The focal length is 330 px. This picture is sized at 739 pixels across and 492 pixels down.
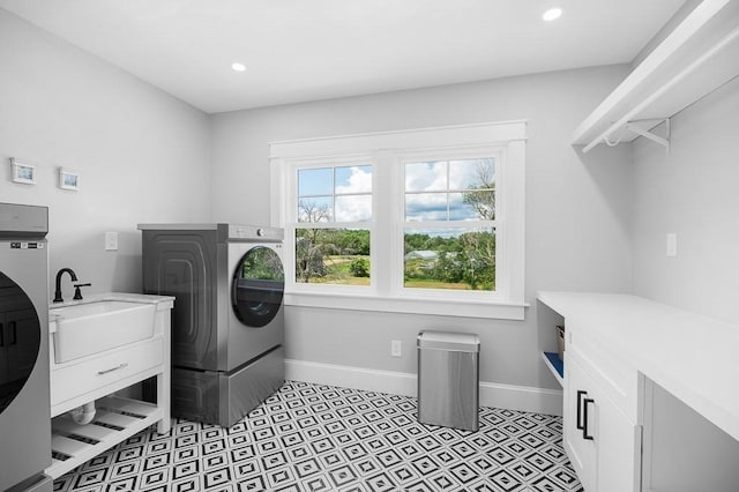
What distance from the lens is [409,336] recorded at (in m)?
2.70

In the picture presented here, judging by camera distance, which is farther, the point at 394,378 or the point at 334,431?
the point at 394,378

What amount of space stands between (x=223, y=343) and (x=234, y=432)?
0.57 metres

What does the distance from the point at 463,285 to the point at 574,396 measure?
1.11 m

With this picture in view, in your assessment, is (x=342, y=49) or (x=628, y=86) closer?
(x=628, y=86)

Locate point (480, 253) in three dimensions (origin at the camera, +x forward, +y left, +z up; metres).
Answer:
(2.66, -0.89, -0.06)

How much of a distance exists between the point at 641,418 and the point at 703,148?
4.36 feet

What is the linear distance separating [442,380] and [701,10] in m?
2.12

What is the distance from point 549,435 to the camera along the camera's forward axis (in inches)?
83.7

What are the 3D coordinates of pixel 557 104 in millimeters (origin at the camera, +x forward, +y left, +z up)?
(2387, -1339, 1009)

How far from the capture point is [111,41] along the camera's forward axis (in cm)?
206

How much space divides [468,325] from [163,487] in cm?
209

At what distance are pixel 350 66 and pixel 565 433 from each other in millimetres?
2689

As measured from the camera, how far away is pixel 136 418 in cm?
201

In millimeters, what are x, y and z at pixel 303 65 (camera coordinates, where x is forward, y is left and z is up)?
(2354, 467, 1271)

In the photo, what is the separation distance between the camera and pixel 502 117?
8.17 ft

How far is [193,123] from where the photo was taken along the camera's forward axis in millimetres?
3037

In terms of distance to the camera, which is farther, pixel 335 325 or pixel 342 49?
pixel 335 325

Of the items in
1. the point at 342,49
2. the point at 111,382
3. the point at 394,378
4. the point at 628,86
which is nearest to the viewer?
the point at 628,86

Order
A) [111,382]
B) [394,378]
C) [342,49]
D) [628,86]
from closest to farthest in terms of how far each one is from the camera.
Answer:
[628,86] < [111,382] < [342,49] < [394,378]

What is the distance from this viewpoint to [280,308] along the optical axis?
2.80 meters

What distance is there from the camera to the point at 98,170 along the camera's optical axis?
2.24 meters

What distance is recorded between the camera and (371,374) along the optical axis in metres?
2.78
